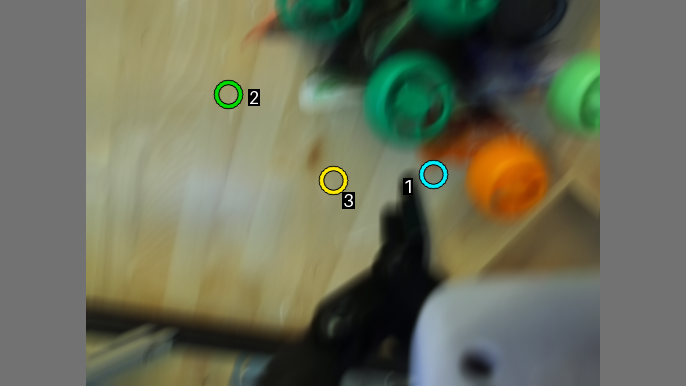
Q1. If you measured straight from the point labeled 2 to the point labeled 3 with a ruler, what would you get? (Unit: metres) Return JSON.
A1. {"answer_m": 0.104}

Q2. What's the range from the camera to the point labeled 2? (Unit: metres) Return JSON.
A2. {"answer_m": 0.286}

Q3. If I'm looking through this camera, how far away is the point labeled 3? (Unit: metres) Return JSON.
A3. {"answer_m": 0.323}

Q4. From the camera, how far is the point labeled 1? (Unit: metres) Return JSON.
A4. {"answer_m": 0.326}

